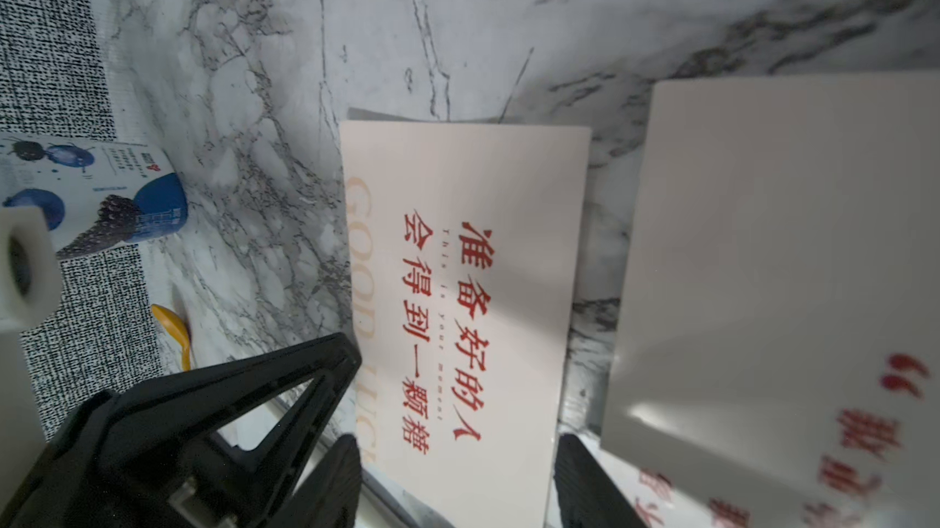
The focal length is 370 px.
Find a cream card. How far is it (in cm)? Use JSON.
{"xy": [464, 198], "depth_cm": 11.5}
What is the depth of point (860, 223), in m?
0.063
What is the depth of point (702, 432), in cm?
8.5
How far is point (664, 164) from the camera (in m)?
0.079
